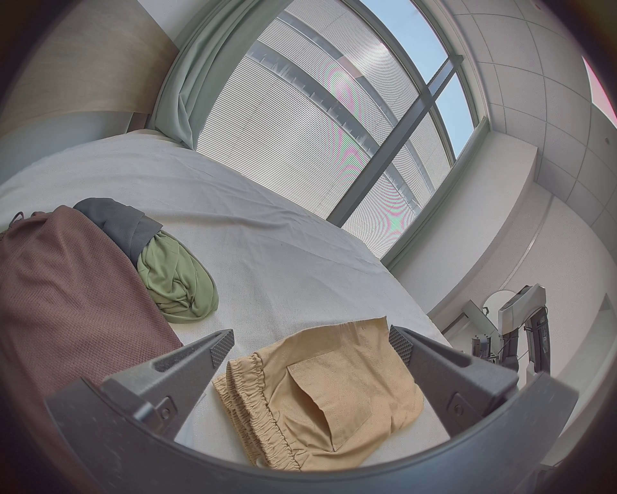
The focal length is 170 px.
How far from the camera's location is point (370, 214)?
1596 mm

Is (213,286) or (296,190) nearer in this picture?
(213,286)

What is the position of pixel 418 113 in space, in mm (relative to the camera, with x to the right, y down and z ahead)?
(1009, -1236, 1089)

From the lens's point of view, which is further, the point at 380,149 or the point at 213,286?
the point at 380,149

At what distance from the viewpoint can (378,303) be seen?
0.609 m

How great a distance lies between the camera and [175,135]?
24.40 inches

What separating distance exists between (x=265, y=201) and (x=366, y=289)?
23.95 inches

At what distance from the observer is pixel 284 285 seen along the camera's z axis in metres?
0.365

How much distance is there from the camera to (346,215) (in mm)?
1491

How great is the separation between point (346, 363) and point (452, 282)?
78.74 inches

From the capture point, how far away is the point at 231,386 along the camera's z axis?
0.394 ft

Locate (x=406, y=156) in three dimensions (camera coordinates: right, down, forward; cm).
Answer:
(94.5, -88.3, 134.7)

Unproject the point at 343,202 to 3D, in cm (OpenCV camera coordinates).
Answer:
(32.5, -41.8, 150.4)

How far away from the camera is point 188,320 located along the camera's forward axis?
17.3cm

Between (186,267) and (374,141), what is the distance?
1.624m

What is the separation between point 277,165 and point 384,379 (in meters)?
1.256

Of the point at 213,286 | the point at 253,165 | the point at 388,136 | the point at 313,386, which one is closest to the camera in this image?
the point at 313,386

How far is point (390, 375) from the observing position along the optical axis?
304mm

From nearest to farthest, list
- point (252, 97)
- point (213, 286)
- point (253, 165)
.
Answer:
point (213, 286), point (252, 97), point (253, 165)

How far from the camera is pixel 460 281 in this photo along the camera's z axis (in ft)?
4.826

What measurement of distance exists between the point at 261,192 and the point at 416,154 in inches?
62.79

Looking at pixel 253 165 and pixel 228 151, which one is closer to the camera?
pixel 228 151

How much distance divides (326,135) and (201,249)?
1.205 metres
